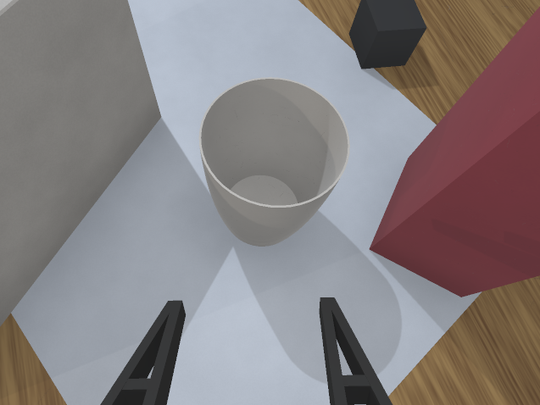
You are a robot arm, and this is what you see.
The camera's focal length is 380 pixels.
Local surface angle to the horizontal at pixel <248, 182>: 1°
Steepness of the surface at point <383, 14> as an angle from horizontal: 0°
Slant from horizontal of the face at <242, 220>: 87°
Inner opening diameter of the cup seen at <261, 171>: 71 mm
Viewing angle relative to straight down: 23°
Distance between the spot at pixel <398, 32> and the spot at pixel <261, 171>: 156 mm
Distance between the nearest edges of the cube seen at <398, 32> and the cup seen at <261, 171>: 126 mm
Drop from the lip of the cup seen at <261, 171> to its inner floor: 93 mm
